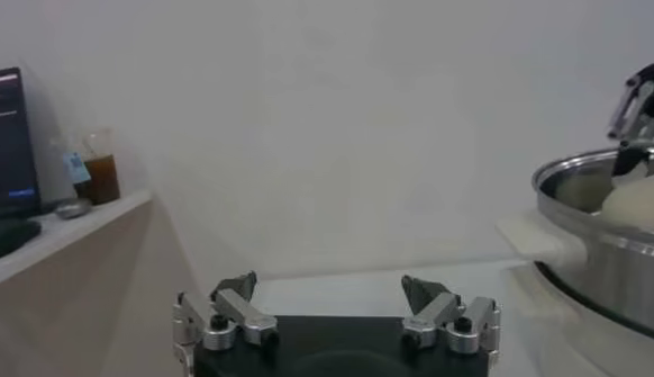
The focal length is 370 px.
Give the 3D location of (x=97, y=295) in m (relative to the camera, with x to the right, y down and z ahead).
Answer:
(-0.499, 0.231, 0.781)

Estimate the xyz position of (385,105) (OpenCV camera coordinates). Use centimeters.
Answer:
(9.7, -13.8, 61.7)

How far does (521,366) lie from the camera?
42.5 cm

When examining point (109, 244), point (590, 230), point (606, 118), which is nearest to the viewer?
point (590, 230)

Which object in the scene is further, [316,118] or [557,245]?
[316,118]

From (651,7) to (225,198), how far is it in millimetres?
731

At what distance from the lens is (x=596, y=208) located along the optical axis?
40.9cm

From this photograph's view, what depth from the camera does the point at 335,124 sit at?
0.634 meters

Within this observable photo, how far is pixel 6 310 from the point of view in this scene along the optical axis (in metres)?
0.822

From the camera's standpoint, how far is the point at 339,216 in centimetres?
67.1

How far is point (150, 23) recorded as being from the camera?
627 millimetres

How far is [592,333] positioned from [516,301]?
0.201 feet

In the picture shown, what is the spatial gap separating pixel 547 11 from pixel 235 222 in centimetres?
61.9

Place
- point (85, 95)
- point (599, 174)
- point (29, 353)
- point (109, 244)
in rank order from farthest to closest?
point (29, 353)
point (109, 244)
point (85, 95)
point (599, 174)

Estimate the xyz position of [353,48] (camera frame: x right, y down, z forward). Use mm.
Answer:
(42, -226, 601)

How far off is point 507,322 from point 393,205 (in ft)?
0.820

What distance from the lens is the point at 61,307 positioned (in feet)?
2.628

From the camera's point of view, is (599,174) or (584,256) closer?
(584,256)

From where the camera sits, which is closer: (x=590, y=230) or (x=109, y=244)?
(x=590, y=230)

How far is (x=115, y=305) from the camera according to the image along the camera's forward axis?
782mm

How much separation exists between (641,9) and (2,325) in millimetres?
1377

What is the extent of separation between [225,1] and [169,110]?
213 millimetres

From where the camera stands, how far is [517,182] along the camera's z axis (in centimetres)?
62.3
